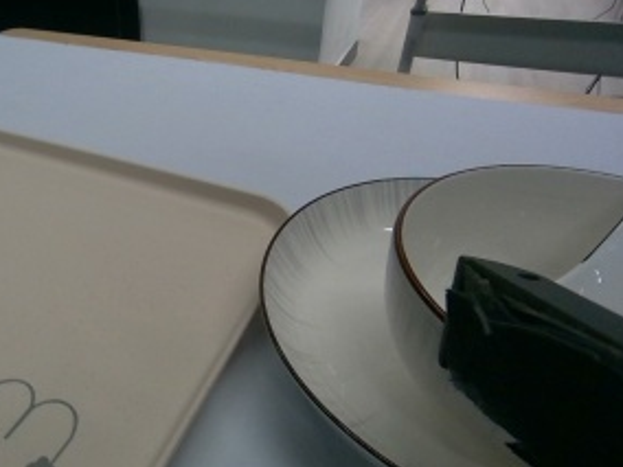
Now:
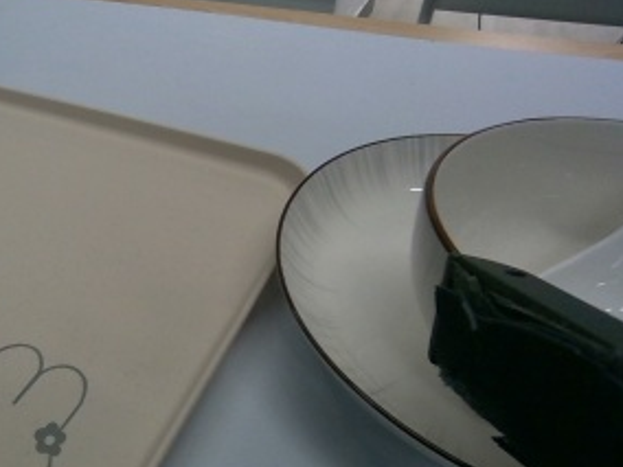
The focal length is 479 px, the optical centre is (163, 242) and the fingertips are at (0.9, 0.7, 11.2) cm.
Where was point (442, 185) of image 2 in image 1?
[410, 225]
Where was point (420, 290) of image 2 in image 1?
[395, 327]
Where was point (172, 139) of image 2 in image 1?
[161, 180]
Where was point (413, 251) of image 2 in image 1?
[386, 288]
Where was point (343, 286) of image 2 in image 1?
[324, 322]
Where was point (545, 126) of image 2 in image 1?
[506, 172]
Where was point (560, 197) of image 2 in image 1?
[523, 237]
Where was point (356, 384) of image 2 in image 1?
[337, 417]
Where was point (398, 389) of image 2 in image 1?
[378, 422]
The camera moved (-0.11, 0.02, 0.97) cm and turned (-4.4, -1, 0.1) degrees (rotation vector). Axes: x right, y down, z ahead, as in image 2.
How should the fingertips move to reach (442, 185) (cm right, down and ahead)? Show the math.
In image 1: (410, 225)
Lens distortion: small
Without the rotation = (410, 225) rotated by (4.4, 1, -0.1) degrees = (422, 187)
Parallax in x = 422 - 442 = -20 px
Pixels from centre = 422 - 163 = 259 px
Depth = (focal length · move right - pixels from centre · move ahead) / parallax = (479 · (-0.11) - 259 · 0.97) / (-20) = (-52.69 - 251.23) / (-20) = -303.92 / (-20) = 15.2 cm
Right of the camera = (x - centre x) · depth / focal length = (442 - 163) · 15.2 / 479 = 8.9 cm
Down from the camera = (y - centre y) · depth / focal length = (185 - 242) · 15.2 / 479 = -1.8 cm
From the fingertips = (right, down, depth) - fingertips = (8.9, -1.8, 15.2) - (0.9, 0.7, 11.2) = (8.0, -2.5, 4.0) cm
Between the fingers? no
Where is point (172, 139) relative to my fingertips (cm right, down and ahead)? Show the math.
In image 1: (161, 180)
Lens distortion: small
Without the rotation = (161, 180) rotated by (4.4, 1, -0.1) degrees = (169, 142)
Parallax in x = 169 - 172 = -3 px, too small to triangulate
Depth by eye ≈ 29.8 cm
Right of the camera = (x - centre x) · depth / focal length = (172 - 163) · 29.8 / 479 = 0.6 cm
Down from the camera = (y - centre y) · depth / focal length = (139 - 242) · 29.8 / 479 = -6.4 cm
From the fingertips = (right, down, depth) - fingertips = (0.6, -6.4, 29.8) - (0.9, 0.7, 11.2) = (-0.3, -7.1, 18.6) cm
Between the fingers? no
